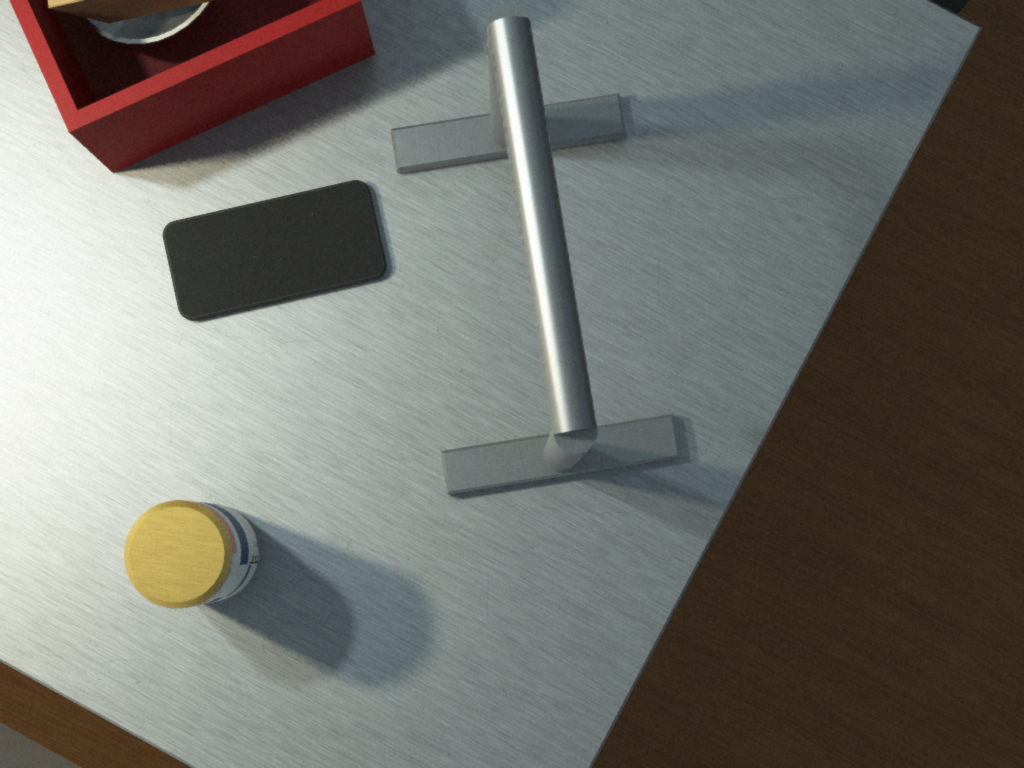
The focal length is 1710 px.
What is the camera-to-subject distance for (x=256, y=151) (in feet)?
3.890

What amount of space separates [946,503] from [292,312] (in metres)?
0.871

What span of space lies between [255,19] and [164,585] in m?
0.408

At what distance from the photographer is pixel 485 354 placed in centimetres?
117.3

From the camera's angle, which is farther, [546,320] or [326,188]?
[326,188]

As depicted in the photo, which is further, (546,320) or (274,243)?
(274,243)

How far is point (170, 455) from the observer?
3.827ft

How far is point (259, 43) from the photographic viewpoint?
1.070 metres

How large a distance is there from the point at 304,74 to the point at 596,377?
287 millimetres

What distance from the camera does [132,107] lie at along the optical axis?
42.24 inches

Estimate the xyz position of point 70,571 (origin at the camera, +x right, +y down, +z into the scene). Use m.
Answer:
(-0.299, 0.127, 1.159)

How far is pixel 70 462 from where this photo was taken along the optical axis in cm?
116.6

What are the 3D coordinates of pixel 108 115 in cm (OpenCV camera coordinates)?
(-25.2, -16.8, 106.7)

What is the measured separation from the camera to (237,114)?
1.182 m

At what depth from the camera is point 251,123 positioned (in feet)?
3.895

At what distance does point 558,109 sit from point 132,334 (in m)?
0.331

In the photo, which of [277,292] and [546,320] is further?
[277,292]
